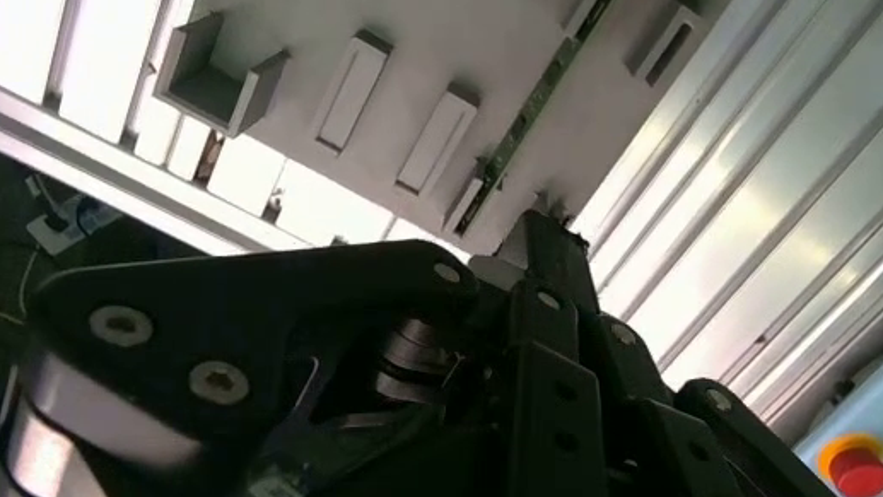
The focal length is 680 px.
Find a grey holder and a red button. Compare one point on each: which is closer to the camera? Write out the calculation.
Grey holder: at (224, 101), depth ≈ 30.7 cm
Red button: at (859, 472), depth ≈ 36.6 cm
Depths: 30.7 < 36.6
Closer to the camera: grey holder
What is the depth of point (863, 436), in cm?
37.6
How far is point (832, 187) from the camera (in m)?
0.346
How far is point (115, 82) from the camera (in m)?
0.333
